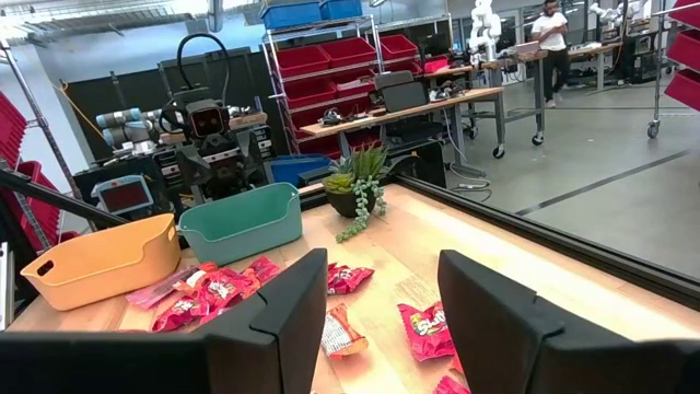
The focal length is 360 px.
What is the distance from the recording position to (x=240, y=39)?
13.615 ft

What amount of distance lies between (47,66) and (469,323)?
526.2cm

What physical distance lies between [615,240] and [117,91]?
4562mm

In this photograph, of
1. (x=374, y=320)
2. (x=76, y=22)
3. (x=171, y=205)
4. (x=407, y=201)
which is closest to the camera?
(x=374, y=320)

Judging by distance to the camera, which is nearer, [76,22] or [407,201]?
[407,201]

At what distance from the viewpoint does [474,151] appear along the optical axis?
162.25 inches

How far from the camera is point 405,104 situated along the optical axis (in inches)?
123.31

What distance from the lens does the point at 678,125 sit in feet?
11.831

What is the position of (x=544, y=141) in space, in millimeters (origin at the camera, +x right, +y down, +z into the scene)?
(2195, -656, 4010)

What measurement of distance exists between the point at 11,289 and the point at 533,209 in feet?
8.787

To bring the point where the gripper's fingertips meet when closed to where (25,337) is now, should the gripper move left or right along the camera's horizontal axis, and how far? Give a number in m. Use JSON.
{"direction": "left", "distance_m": 0.043}

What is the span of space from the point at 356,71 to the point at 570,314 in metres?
3.560

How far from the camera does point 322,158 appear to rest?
3.220 metres

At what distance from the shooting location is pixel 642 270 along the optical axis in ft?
1.138

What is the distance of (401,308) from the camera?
363 millimetres

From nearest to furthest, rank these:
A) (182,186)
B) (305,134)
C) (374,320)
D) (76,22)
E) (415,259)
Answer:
(374,320) < (415,259) < (182,186) < (305,134) < (76,22)

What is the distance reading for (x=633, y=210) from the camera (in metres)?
2.202

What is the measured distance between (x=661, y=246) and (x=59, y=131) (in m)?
5.376

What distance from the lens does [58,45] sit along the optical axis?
3.841 meters

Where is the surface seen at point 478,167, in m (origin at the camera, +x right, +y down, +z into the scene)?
(1.286, -0.317, 3.581)

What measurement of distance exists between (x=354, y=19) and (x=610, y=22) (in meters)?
3.123

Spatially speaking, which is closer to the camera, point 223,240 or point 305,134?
point 223,240

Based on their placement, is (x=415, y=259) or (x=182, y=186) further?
(x=182, y=186)

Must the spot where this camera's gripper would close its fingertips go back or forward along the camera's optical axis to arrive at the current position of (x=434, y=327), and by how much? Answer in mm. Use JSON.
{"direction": "forward", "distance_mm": 218}

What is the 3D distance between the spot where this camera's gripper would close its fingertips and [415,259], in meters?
0.386

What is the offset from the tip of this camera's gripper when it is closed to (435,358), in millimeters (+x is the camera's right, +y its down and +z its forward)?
(64, 122, 202)

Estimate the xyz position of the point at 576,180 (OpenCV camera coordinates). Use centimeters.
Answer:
(181.0, -15.5, 282.0)
